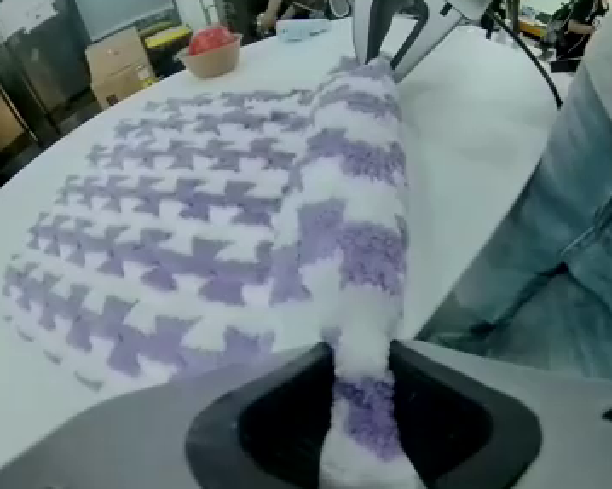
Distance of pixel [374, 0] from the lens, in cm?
17.4 centimeters
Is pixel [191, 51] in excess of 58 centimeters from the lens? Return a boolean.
false
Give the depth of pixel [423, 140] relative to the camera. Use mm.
242 millimeters
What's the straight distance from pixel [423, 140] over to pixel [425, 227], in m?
0.122 meters
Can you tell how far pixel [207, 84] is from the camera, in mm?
405 millimeters
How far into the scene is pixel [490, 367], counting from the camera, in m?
0.069 meters
